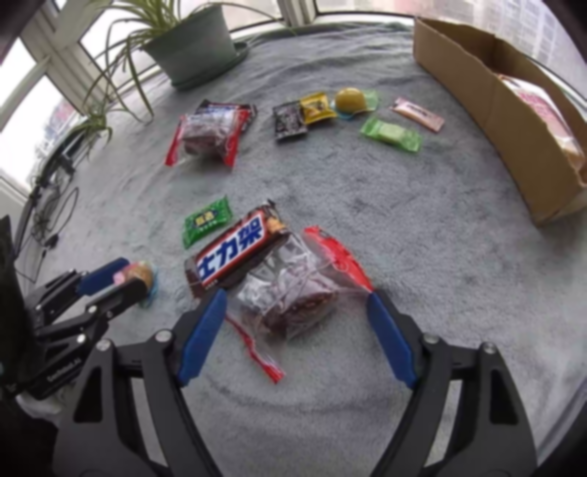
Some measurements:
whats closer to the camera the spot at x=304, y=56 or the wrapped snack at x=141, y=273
the wrapped snack at x=141, y=273
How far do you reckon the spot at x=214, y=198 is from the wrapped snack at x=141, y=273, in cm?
around 8.4 centimeters
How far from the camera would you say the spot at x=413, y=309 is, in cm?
around 10.5 centimeters
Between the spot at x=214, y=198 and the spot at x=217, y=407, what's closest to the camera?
the spot at x=217, y=407
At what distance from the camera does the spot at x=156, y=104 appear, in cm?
around 29.7 centimeters
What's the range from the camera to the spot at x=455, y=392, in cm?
around 7.7 centimeters
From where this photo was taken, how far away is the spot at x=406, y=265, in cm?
around 11.6 centimeters
